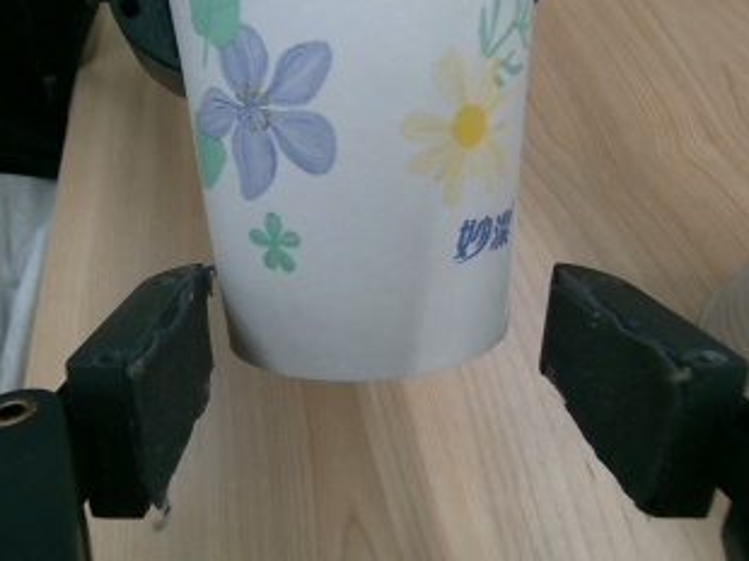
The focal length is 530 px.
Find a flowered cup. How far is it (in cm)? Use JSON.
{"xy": [356, 78], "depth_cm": 7.1}
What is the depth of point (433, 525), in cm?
17.0
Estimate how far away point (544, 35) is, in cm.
29.4
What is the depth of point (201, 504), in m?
0.183
